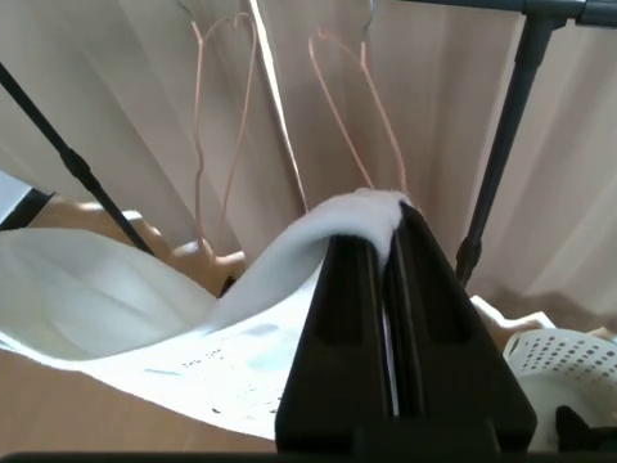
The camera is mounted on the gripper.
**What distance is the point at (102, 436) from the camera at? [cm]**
136.5 cm

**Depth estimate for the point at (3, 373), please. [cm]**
154.5 cm

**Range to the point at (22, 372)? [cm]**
153.6 cm

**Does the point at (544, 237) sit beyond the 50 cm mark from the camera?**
yes

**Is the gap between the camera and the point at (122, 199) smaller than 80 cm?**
no

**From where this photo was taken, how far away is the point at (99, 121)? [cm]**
112.6 cm

